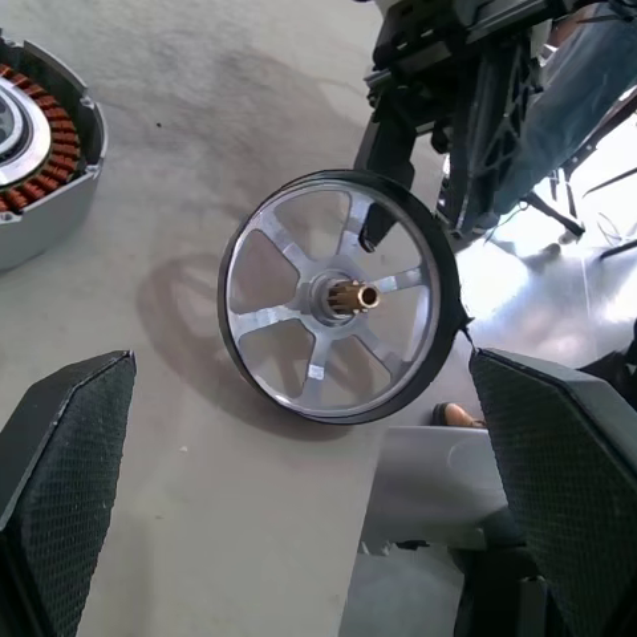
The depth of the spoked rotor near [337, 331] is 7.9 inches.
The spoked rotor near [337, 331] has a width of 3.4 inches.
